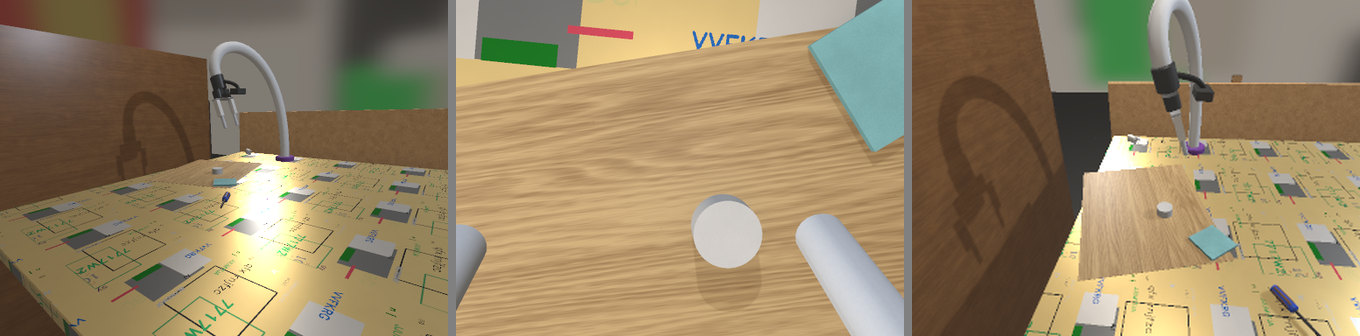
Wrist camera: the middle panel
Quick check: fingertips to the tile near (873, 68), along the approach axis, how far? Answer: 18.4 cm
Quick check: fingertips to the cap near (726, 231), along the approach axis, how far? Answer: 14.4 cm
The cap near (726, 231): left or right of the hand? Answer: right
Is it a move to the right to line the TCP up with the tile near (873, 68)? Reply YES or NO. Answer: YES
